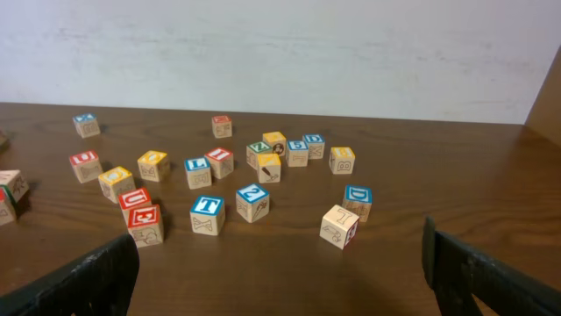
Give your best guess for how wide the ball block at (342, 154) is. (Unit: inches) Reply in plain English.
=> Edge to edge, the ball block at (342, 154) spans 1.5 in.
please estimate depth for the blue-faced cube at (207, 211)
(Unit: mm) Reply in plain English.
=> The blue-faced cube at (207, 211) has a depth from the camera of 307 mm.
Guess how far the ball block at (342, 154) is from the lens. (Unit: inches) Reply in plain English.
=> The ball block at (342, 154) appears at a camera distance of 16.7 in.
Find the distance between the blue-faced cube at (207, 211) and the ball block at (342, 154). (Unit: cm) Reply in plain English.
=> The actual distance between the blue-faced cube at (207, 211) and the ball block at (342, 154) is close to 21.7 cm.
